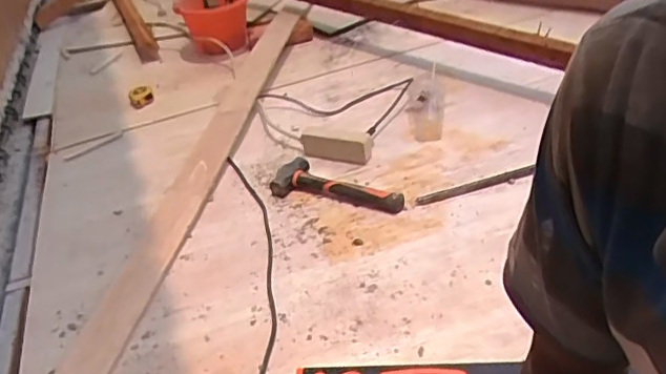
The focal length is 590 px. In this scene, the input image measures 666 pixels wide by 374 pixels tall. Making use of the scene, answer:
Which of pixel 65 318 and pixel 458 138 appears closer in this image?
pixel 65 318

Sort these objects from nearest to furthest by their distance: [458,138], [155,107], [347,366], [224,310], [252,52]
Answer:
[347,366]
[224,310]
[458,138]
[155,107]
[252,52]

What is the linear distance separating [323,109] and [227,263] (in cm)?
58.0

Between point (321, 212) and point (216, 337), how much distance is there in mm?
346

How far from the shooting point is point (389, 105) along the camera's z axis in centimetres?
141.5

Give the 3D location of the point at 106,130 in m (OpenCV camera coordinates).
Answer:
(-0.539, -0.134, 1.398)

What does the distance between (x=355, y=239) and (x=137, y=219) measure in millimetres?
437

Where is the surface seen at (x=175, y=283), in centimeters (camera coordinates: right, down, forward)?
(-27.1, 16.6, 101.4)

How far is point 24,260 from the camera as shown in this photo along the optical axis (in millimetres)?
1135

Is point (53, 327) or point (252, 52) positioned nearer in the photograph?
point (53, 327)

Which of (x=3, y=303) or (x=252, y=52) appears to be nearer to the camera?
(x=3, y=303)

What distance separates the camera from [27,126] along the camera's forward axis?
132.4cm

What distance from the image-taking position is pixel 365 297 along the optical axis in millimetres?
968

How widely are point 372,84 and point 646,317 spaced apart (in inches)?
50.95

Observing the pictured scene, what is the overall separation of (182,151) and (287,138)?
241mm

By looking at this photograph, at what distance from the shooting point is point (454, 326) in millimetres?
893

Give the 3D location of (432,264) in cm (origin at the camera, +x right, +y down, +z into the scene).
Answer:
(16.9, 13.2, 100.2)

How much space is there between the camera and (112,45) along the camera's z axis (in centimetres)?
165.3

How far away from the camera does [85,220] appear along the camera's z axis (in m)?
1.160

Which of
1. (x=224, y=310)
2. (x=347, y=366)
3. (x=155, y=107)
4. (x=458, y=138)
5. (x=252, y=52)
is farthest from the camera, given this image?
(x=252, y=52)

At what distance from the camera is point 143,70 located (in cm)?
151.6

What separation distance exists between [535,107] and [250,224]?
2.257 feet

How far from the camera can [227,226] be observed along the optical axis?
112.3 cm
